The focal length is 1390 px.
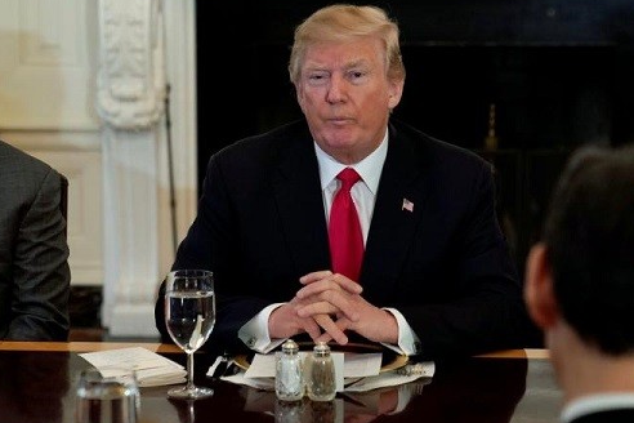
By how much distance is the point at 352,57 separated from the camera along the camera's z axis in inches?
112

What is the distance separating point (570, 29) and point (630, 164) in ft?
15.9

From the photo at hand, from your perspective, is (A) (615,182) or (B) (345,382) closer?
(A) (615,182)

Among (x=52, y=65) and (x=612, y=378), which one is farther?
(x=52, y=65)

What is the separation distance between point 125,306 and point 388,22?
3138mm

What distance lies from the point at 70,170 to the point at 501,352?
3.63 m

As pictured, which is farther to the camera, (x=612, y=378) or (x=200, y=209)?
(x=200, y=209)

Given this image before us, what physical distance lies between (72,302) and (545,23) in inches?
89.9

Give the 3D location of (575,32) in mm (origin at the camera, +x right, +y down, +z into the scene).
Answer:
(1085, -749, 5828)

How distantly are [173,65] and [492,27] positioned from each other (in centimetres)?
136

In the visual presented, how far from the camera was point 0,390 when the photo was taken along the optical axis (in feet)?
7.53

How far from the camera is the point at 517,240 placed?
5.89 m

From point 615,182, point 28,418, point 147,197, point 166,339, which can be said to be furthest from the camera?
point 147,197

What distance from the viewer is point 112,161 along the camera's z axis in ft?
19.0

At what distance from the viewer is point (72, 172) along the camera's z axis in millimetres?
5922

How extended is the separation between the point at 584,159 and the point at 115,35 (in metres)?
4.65

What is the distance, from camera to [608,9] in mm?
5791

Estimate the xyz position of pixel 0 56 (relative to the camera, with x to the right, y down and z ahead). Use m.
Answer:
(-1.32, -0.65, 5.86)

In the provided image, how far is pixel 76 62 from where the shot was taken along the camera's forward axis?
19.3 ft

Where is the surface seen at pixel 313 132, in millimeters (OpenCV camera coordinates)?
(-7, -164, 2881)

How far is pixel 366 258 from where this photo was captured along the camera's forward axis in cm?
279

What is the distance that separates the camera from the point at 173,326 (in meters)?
2.24

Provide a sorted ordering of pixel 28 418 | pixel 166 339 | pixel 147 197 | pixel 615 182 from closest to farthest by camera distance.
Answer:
pixel 615 182, pixel 28 418, pixel 166 339, pixel 147 197
